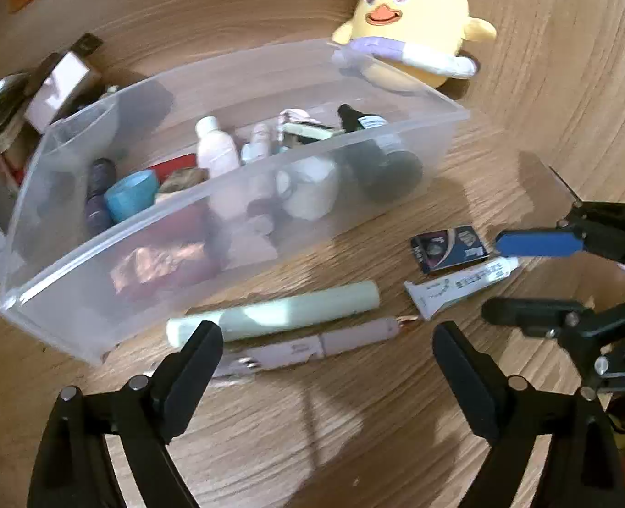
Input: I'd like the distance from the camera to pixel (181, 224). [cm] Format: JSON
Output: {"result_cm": 9.4}
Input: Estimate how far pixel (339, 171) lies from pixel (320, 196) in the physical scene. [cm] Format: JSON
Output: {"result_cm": 1.5}
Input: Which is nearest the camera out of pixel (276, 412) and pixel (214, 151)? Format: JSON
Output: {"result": "pixel (276, 412)"}
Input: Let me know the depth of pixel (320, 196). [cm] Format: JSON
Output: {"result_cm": 13.1}
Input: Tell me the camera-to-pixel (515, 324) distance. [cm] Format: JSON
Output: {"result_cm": 11.1}
